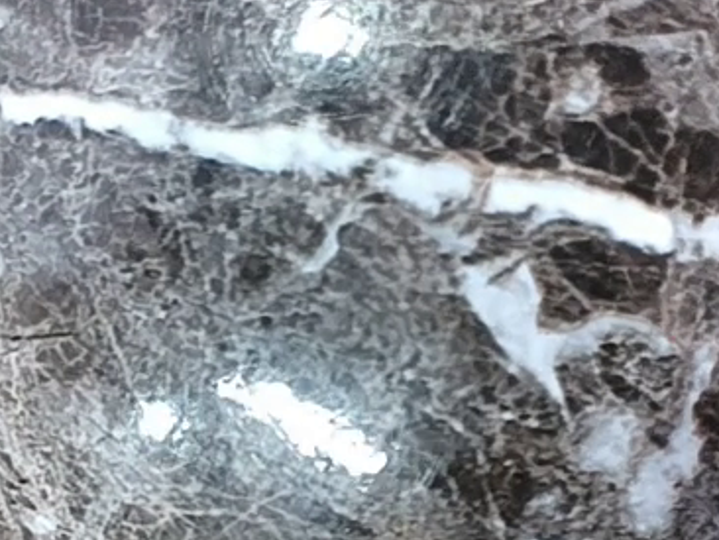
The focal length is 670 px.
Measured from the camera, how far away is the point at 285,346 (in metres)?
0.092

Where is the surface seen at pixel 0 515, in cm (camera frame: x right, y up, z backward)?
(-7.0, -4.6, -11.2)

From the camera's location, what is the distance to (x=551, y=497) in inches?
3.28

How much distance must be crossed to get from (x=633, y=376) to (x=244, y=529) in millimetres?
61

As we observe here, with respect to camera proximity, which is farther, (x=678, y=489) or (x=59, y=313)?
(x=59, y=313)

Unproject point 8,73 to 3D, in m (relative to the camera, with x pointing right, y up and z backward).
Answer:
(-0.060, 0.035, -0.102)

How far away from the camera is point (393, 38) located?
8.4 centimetres

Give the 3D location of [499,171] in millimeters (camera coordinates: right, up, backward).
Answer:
(17, 12, -82)

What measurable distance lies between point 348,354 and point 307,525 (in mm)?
27

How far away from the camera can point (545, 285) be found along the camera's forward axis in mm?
82

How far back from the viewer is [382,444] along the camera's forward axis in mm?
89

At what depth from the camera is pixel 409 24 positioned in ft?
0.273

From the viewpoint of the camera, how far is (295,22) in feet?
0.287

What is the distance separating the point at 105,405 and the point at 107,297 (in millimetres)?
18

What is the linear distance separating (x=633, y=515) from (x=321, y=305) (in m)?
0.051

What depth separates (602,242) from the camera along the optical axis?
7.9 centimetres

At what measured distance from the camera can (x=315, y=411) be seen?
0.092m

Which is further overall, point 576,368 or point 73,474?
point 73,474

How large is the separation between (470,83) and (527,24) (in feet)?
0.035

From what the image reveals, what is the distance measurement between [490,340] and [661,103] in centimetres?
3.7
